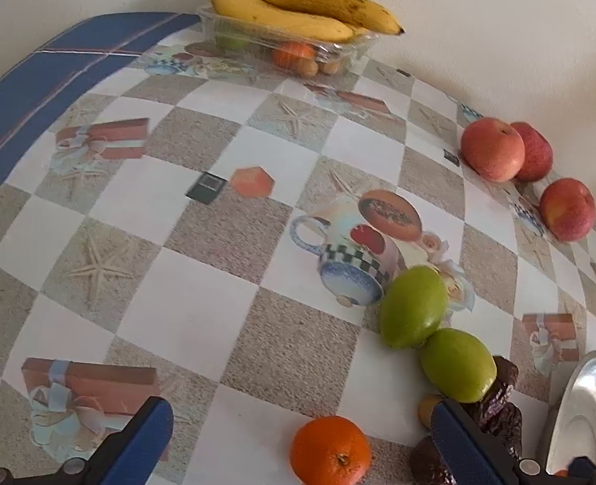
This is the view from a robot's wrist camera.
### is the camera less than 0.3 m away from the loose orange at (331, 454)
yes

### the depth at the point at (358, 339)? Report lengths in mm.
180 mm

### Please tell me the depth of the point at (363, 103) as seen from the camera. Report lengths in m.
0.312 m

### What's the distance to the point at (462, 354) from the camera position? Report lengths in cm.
15.2 cm

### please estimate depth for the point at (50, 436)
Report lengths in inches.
4.3 in

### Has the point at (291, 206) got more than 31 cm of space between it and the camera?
no

